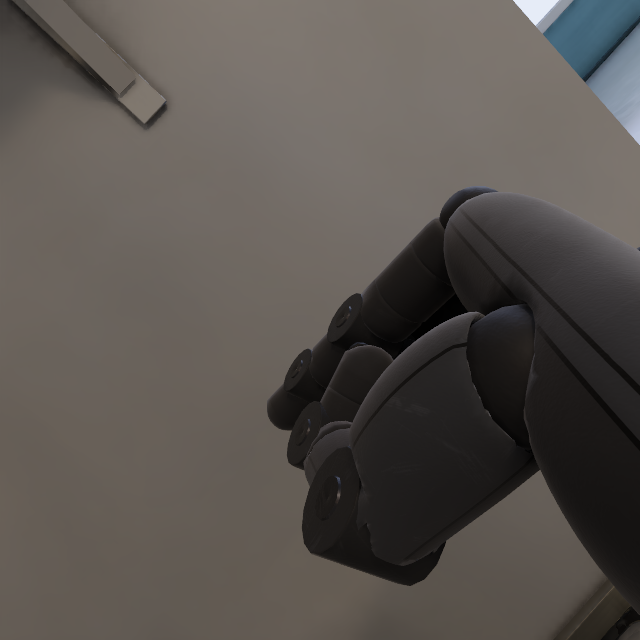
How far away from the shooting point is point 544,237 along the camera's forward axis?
0.09 metres

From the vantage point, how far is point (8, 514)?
40.9 centimetres

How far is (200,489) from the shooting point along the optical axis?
0.43 meters

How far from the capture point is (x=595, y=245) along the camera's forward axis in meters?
0.09

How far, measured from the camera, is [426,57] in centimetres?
41.6

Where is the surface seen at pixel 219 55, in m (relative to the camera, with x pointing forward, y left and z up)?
(0.397, 0.076, 0.199)

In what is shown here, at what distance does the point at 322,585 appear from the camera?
44.6 cm

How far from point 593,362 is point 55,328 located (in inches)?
16.06

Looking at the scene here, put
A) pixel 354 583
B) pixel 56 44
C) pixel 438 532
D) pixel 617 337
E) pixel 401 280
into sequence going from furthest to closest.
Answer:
pixel 354 583, pixel 56 44, pixel 401 280, pixel 438 532, pixel 617 337

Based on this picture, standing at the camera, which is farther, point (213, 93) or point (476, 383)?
point (213, 93)

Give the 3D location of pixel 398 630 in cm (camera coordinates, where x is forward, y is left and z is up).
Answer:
(45.9, -6.8, -27.0)

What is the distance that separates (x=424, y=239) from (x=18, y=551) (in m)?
0.43

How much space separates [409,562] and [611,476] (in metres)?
0.05

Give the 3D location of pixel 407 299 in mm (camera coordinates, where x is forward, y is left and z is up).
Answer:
(142, -23, 5)

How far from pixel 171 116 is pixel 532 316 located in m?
0.38

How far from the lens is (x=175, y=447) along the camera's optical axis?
0.42 m

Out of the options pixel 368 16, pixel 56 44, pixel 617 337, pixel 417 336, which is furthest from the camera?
pixel 368 16

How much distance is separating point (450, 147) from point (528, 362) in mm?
382

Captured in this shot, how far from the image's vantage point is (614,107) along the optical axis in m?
0.81

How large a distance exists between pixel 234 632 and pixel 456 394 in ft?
1.46

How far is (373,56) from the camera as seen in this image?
41.1 centimetres

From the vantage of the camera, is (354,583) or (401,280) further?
(354,583)

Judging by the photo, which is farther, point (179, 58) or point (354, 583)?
point (354, 583)
